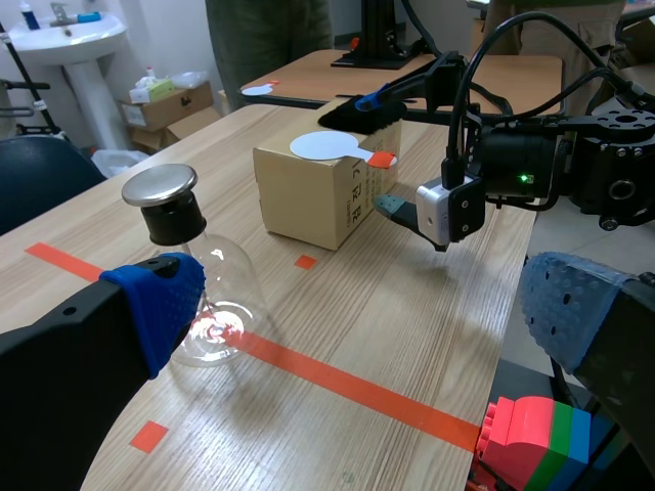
Along the viewing direction, how far away is pixel (122, 335)? Use a full sentence.
=> Pixel (122, 335) lies at roughly 8 cm from the camera.
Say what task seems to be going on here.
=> Robot arms seem to be handling objects on a table, with one gripper near a glass bottle and another near a cardboard box.
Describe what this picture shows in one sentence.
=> A wooden table marked with red tape holds a clear glass bottle with a black and silver stopper and a cardboard box with a black-bristled brush on top, with robot gripper fingers in front and another robot arm at the right.
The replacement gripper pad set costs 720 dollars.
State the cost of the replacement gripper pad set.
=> 720 dollars
Camera-to-flask located at (210, 308) range? Use a full sentence.
=> The estimated depth of the flask located at (210, 308) from the camera is 31 cm.
Tell me the distance between pixel (386, 259) and the flask located at (210, 308). Use a full sentence.
=> A straight line from pixel (386, 259) to the flask located at (210, 308) would be 20 cm long.
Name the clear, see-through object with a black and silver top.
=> A glass bottle or flask with a stopper
